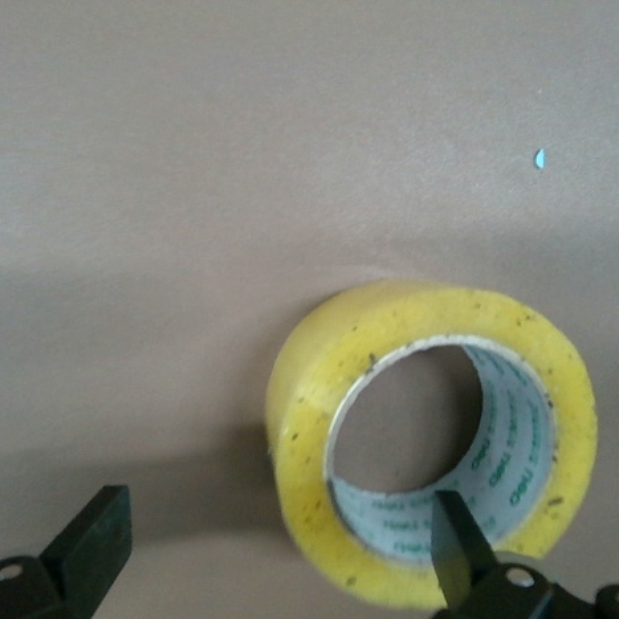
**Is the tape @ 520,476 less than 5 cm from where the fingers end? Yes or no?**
no

